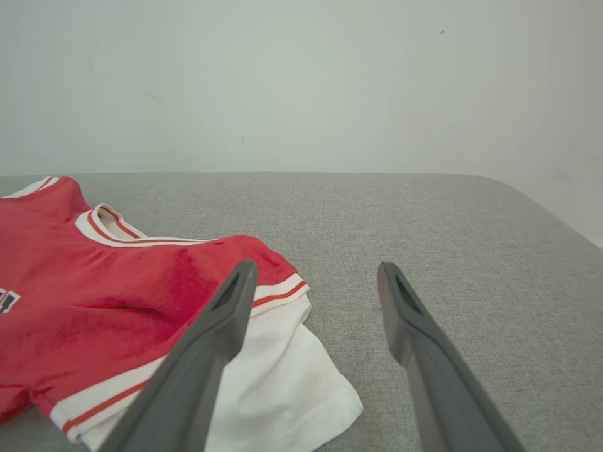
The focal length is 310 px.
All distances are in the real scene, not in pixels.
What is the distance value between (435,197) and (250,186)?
9.24 inches

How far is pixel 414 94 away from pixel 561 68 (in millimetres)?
295

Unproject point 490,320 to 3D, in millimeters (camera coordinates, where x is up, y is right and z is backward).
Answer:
(-68, 136, -216)

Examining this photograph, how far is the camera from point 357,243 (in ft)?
0.94

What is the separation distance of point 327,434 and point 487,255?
21.4 centimetres

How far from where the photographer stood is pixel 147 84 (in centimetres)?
59.0

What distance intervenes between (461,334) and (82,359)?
8.86 inches

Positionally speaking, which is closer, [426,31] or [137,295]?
[137,295]

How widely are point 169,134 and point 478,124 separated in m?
0.63

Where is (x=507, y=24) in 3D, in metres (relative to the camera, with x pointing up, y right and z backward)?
(0.366, 0.372, -0.530)

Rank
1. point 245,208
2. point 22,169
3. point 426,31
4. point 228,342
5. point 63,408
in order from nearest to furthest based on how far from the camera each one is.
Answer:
point 228,342, point 63,408, point 245,208, point 426,31, point 22,169

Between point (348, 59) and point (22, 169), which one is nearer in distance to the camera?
point (348, 59)

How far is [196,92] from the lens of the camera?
597 millimetres

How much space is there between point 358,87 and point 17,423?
620 millimetres

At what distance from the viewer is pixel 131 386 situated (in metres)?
0.16

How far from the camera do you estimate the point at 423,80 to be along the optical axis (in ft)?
1.91

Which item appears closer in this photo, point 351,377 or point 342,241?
point 351,377

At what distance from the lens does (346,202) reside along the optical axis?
14.14 inches

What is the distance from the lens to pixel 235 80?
58.5 cm

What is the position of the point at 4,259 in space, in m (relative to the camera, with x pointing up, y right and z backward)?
(-0.022, -0.197, -0.211)

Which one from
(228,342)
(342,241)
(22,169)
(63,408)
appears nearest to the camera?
(228,342)

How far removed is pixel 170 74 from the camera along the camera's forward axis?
58.1 cm

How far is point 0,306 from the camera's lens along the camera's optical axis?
0.19m
